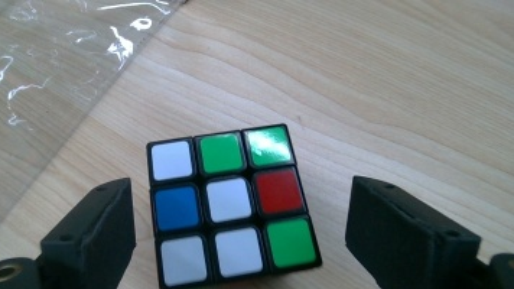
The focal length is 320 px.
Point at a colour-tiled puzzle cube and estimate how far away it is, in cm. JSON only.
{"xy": [231, 220], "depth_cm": 11.0}
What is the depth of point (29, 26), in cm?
21.3
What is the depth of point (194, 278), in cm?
10.4
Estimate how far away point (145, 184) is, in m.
0.174
